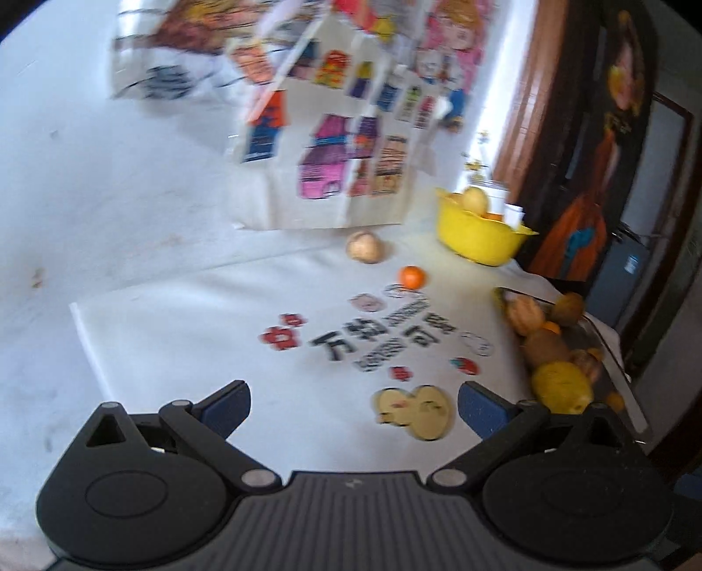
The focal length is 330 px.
In this picture, how far from the camera is the surface at [442, 363] in inches? Round it.
=> 12 inches
Along the viewing direction, how far away is the surface at [563, 292] in inches? Round it.
=> 47 inches
Work out whether the surface at [202, 239] or the surface at [185, 387] is the more distant one.
=> the surface at [202, 239]
Which one's further back, the surface at [106, 220] or the surface at [339, 111]?
=> the surface at [339, 111]
How far into the scene is the surface at [388, 384], counting from the camera in inches? Round it.
=> 10 inches
what's the real distance the surface at [202, 239] to the surface at [106, 220]
I need it in inches. Round it.
=> 4 inches
Tell me the distance between the surface at [388, 384] and the surface at [563, 292]. I need it in inches. Round it.
=> 51 inches
